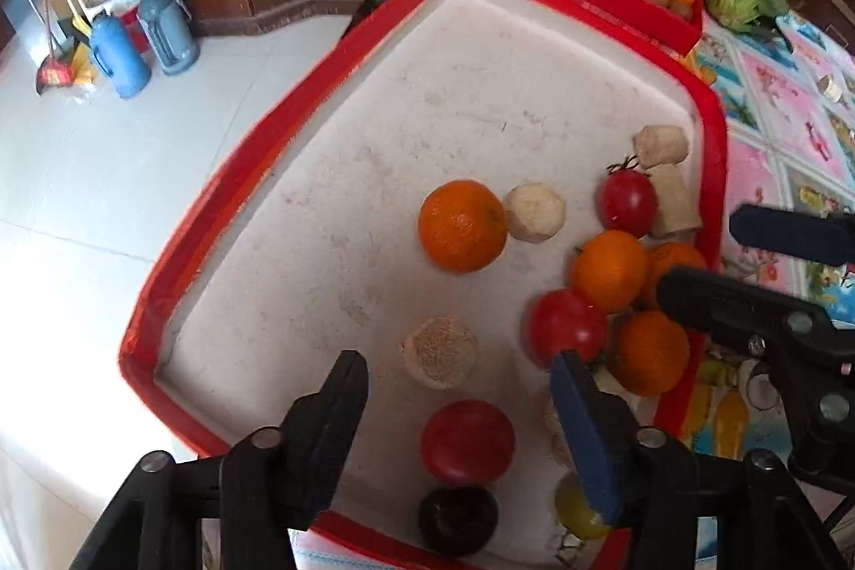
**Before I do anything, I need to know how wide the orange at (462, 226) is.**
Approximately 3.3cm.

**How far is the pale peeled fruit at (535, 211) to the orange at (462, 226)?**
Approximately 3.8cm.

